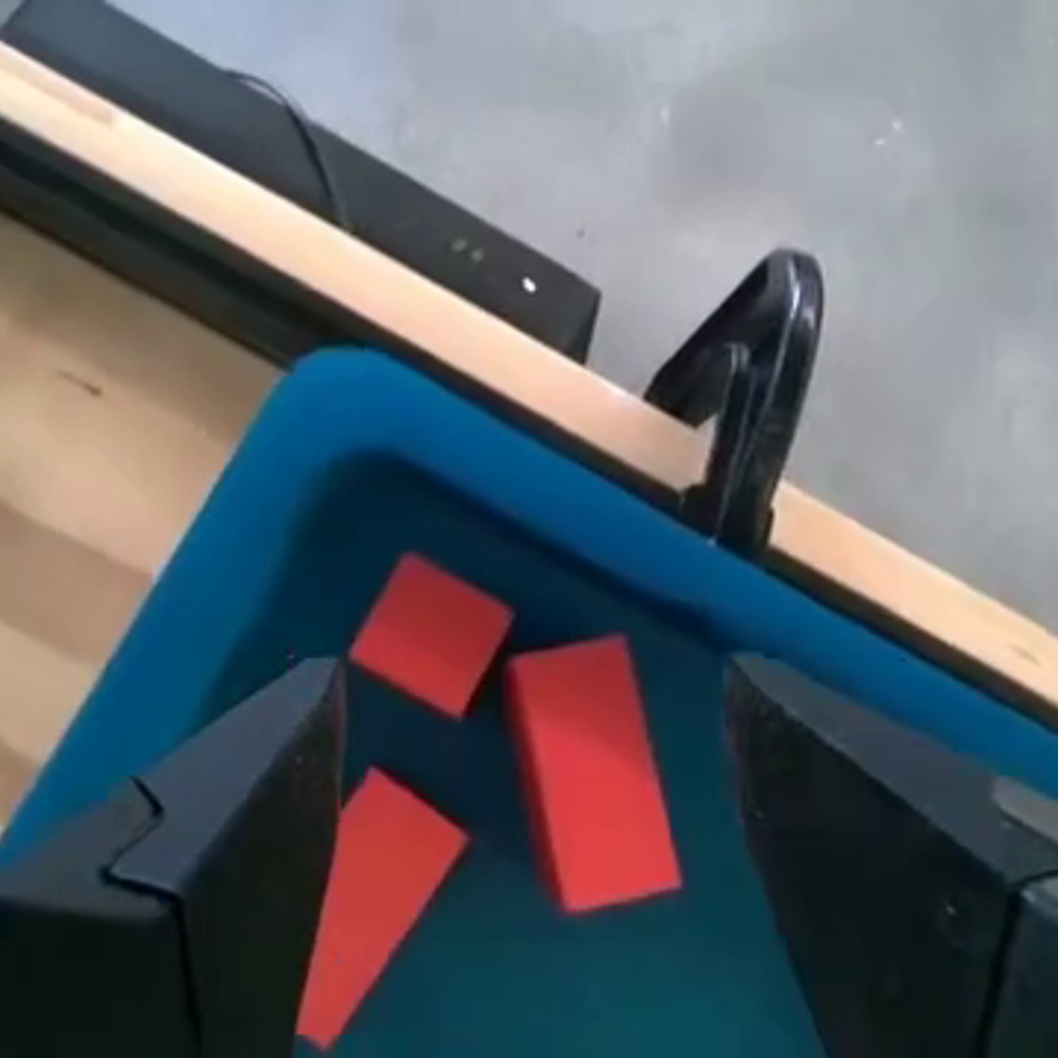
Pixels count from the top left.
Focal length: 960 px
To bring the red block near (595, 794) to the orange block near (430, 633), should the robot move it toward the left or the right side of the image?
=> left
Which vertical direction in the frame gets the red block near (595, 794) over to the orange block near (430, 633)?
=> up
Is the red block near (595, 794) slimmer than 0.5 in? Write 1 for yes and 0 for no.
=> 0
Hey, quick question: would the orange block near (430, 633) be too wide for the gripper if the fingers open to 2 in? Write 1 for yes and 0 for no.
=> 0
